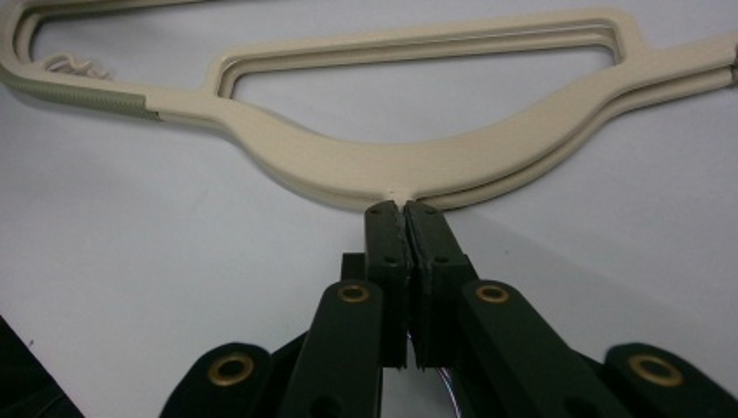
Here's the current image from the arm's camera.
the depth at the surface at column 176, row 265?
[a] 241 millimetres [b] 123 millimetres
b
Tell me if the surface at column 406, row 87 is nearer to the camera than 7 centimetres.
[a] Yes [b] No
b
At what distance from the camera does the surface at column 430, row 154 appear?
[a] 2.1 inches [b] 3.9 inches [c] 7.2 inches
b
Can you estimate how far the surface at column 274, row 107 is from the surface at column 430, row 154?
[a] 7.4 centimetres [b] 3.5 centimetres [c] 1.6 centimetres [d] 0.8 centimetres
a
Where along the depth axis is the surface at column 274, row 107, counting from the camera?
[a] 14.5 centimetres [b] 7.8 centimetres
a
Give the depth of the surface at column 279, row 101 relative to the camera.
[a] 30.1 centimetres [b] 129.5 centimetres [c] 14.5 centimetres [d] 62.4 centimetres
c
